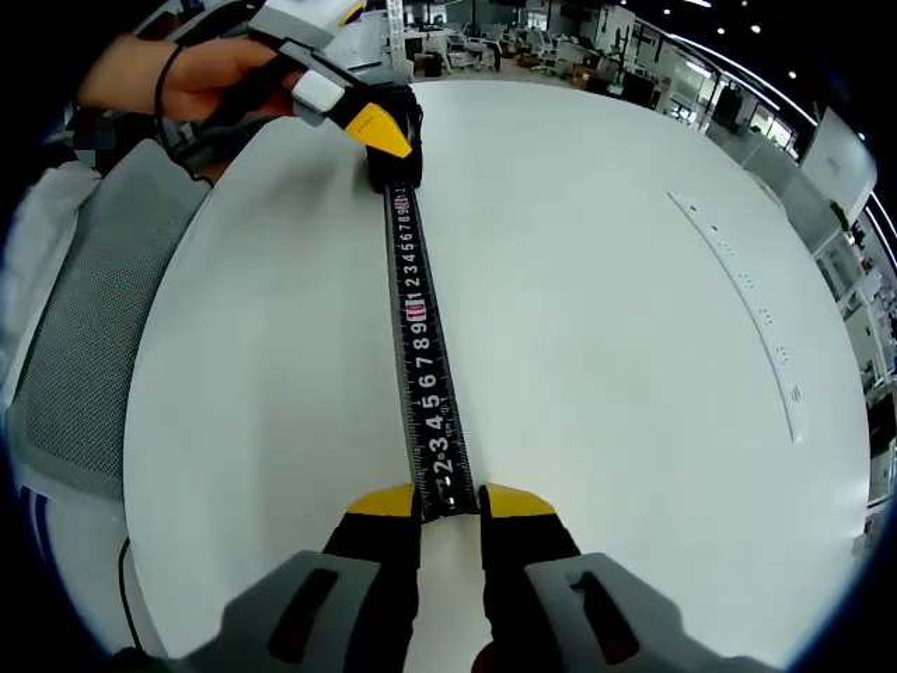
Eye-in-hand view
Question: Is the tape measure seen at (435, 435)'s width bigger than 0.0093 metres? Answer yes or no.
Answer: yes

Question: What is the distance between the camera and the tape measure seen at (435, 435)? Round it.
Answer: 0.12 metres

